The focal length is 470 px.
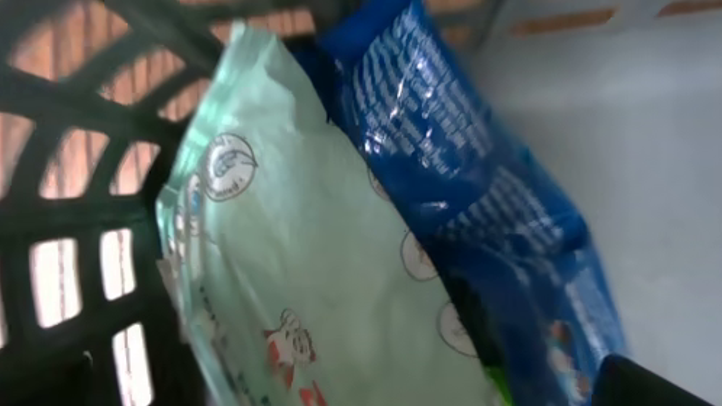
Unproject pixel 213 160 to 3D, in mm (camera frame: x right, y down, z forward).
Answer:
(-30, -9, 95)

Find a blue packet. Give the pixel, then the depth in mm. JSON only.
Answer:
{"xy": [482, 171], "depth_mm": 105}

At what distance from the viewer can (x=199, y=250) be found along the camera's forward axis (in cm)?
9.8

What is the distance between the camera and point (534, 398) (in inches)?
4.31

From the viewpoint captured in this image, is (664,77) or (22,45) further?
(664,77)

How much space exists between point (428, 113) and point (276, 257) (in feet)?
0.140

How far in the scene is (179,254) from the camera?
4.05 inches

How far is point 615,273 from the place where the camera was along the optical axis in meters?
0.148

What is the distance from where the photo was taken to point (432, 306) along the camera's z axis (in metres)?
0.097

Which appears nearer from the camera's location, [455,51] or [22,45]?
[22,45]

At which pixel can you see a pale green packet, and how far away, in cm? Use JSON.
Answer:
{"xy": [337, 315], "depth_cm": 9.6}

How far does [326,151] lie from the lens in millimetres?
97

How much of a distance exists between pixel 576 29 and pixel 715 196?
2.69 inches

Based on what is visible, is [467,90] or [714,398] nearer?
[467,90]

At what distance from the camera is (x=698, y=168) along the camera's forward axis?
0.473 feet

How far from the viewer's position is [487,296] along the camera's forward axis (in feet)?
0.368

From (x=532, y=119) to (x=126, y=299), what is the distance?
131mm

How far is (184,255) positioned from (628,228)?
0.129m

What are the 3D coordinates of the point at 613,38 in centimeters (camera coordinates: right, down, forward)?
(7.0, -4.5, 13.4)
